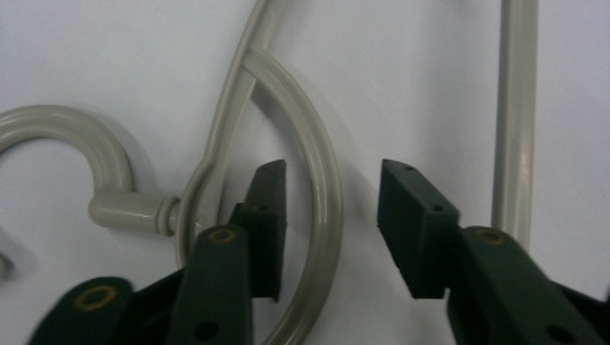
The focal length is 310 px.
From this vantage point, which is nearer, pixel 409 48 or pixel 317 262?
pixel 317 262

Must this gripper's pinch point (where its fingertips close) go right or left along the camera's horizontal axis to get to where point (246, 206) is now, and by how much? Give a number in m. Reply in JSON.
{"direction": "left", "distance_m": 0.022}

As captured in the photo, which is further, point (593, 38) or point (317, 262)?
point (593, 38)

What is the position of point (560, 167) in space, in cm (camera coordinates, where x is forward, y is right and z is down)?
(12.5, 10.4, -0.2)

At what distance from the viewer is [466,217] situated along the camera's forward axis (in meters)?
0.120

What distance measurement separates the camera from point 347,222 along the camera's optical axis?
116 mm

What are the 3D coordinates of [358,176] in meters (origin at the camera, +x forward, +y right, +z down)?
(0.118, 0.021, 0.001)

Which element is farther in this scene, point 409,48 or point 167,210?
point 409,48

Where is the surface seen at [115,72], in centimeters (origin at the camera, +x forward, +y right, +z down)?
(11.4, -6.9, -3.7)

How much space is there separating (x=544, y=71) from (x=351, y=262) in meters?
0.113

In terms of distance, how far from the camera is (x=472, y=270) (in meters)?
0.060

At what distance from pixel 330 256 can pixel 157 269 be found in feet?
0.197

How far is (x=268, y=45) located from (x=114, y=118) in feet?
0.204

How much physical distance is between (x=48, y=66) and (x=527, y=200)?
17.0cm

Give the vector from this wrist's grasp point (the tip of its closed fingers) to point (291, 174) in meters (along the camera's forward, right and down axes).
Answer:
(0.003, -0.014, -0.008)

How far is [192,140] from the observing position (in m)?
0.114

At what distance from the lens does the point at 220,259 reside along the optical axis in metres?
0.062

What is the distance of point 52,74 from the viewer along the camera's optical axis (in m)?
0.112

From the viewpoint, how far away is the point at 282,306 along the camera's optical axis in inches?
4.27

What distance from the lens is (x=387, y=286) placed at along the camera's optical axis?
0.375 ft

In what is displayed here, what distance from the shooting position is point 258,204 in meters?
0.074

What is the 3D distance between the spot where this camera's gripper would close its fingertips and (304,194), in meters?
0.009

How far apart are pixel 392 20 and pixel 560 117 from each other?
80mm

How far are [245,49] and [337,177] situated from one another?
0.056 metres

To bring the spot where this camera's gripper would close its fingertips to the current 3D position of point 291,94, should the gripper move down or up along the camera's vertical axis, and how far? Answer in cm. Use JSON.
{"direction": "up", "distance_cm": 3.6}
